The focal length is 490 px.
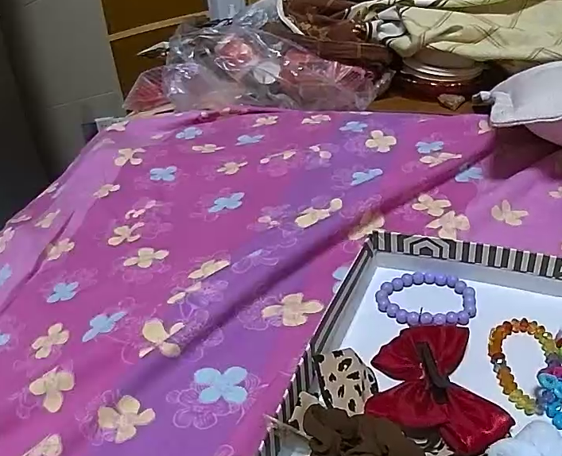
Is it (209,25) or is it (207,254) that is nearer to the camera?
(207,254)

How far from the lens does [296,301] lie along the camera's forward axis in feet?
1.256

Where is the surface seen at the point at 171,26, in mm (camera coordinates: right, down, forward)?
(-311, -547, 1217)

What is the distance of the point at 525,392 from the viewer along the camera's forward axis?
266 mm

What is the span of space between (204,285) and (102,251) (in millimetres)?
190

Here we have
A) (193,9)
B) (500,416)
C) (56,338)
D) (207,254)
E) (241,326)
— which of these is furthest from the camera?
(193,9)

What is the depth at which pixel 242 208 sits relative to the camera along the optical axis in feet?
1.734

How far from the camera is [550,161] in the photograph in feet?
1.648

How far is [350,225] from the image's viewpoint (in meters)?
0.433

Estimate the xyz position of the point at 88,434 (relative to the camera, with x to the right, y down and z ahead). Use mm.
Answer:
(-142, 133, 304)

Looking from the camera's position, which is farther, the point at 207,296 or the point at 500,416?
the point at 207,296

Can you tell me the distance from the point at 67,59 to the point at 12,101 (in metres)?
0.293

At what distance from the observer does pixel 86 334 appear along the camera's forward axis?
0.405 meters

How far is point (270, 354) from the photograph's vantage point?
13.44 inches

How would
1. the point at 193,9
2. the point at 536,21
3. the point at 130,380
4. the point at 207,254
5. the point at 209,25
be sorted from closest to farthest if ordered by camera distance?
the point at 130,380
the point at 207,254
the point at 536,21
the point at 209,25
the point at 193,9

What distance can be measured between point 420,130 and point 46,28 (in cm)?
136.0

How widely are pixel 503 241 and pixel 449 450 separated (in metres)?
0.225

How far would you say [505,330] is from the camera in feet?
1.014

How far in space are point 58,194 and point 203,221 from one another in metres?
0.305

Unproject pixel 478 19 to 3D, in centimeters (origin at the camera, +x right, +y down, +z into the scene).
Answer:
(32.2, -39.5, 77.9)

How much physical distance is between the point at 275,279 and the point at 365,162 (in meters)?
0.236

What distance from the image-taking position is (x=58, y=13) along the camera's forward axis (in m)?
1.357

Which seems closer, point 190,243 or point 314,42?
point 190,243
